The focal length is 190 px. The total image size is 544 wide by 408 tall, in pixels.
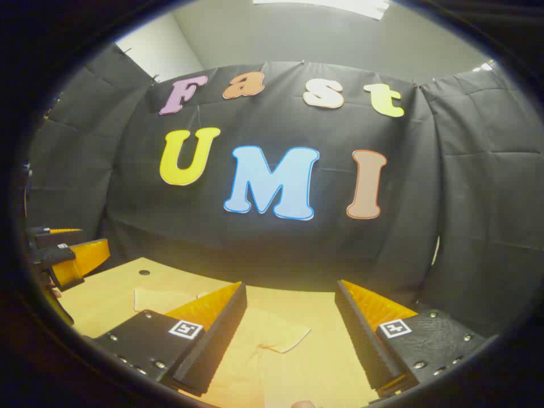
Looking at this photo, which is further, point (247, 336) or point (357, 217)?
point (357, 217)

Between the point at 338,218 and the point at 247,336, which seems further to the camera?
the point at 338,218

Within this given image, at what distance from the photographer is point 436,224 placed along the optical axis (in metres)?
0.541

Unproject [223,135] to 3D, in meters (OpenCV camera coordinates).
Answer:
(-0.220, -0.341, 0.733)

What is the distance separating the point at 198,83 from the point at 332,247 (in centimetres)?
124.7

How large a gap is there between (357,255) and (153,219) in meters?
0.948

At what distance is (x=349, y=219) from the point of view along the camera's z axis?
0.669 m

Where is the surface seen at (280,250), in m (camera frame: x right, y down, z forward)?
(0.030, 0.210, 0.697)

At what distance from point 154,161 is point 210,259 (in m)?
0.595

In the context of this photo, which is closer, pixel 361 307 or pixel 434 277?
pixel 361 307

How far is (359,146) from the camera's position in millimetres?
650

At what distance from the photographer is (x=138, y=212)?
28.95 inches

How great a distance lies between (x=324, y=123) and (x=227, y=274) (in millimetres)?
843

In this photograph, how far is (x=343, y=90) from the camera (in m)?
0.676

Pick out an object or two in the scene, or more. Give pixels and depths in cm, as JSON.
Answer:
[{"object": "sleeve", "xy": [281, 334], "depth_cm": 39.1}]

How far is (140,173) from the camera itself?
73.4cm

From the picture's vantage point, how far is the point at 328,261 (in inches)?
27.08

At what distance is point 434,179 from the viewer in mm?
553
